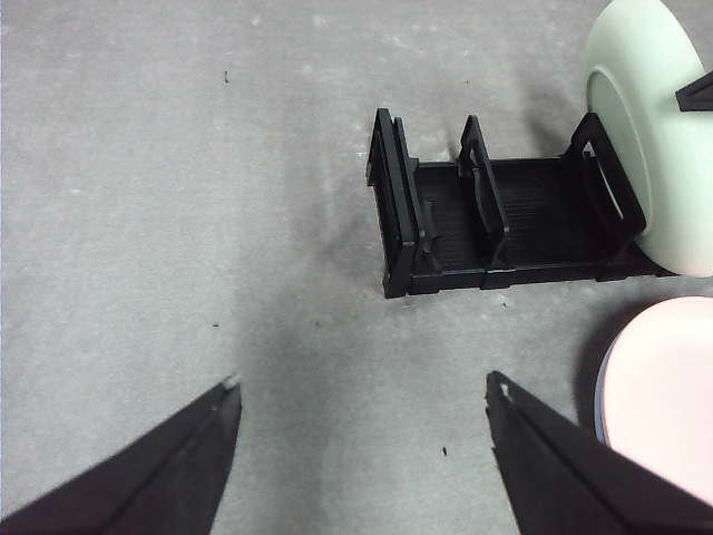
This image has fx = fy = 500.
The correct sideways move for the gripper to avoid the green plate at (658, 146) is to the left.
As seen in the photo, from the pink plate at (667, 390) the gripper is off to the left.
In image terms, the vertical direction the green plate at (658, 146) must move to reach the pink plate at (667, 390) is down.
